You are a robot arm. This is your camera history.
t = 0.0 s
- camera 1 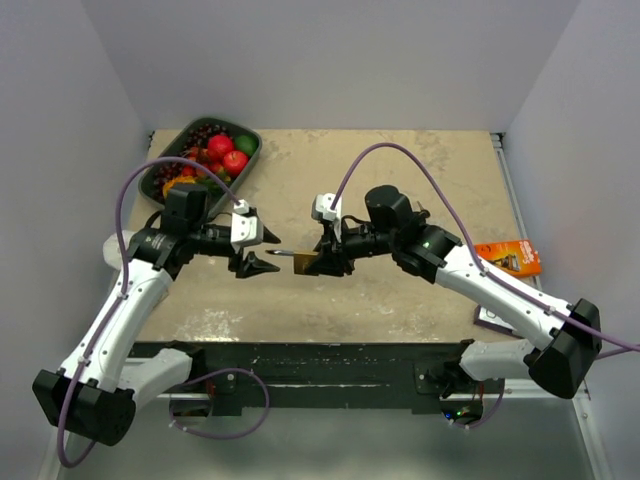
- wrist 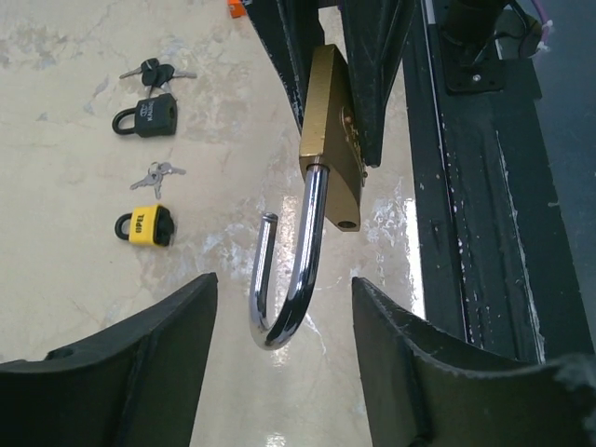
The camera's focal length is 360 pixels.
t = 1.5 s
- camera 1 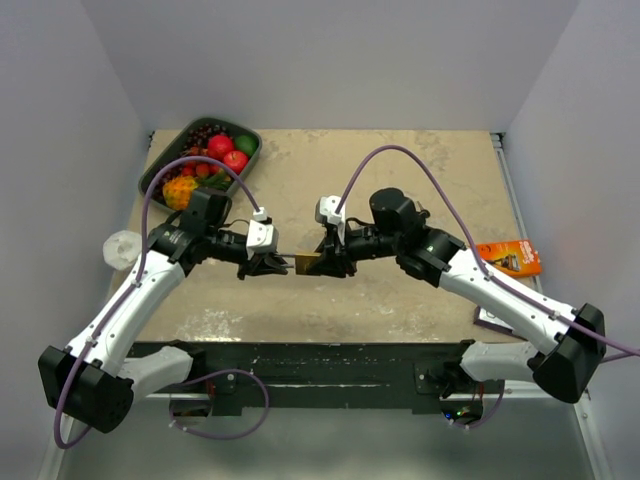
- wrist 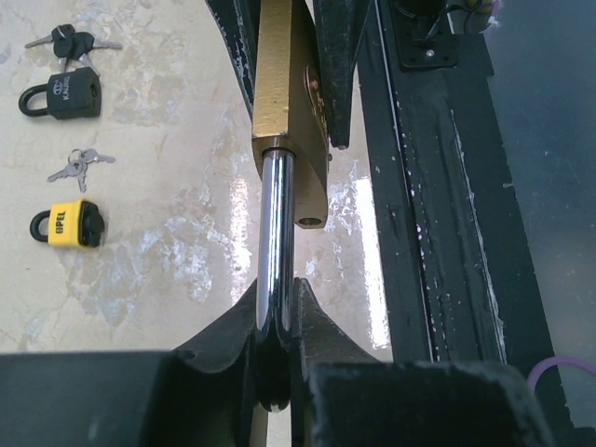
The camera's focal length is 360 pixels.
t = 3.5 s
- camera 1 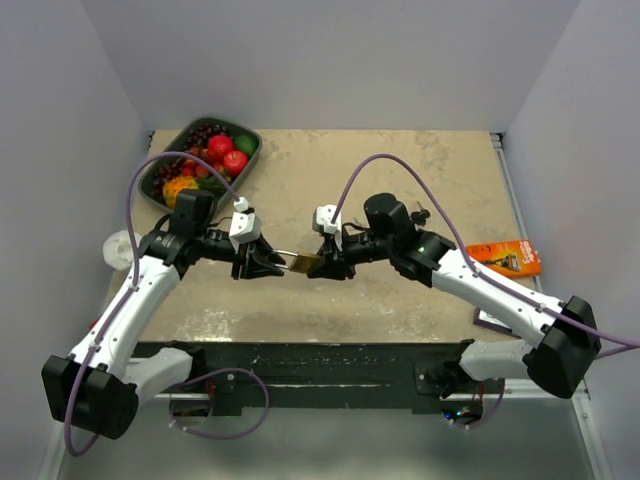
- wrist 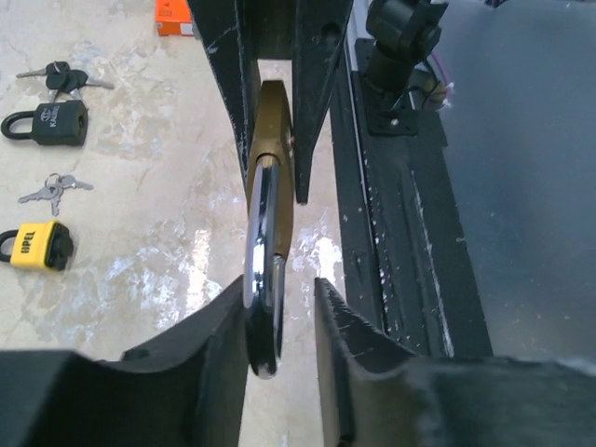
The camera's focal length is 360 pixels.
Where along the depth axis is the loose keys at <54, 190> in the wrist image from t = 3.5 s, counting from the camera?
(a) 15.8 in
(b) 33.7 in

a

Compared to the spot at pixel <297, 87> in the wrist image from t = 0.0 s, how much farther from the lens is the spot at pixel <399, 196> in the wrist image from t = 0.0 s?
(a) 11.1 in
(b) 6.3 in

a

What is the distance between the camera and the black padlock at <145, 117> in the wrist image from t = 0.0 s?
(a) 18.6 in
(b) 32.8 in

a

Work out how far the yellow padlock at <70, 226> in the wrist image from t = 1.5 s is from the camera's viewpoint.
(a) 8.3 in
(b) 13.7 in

b

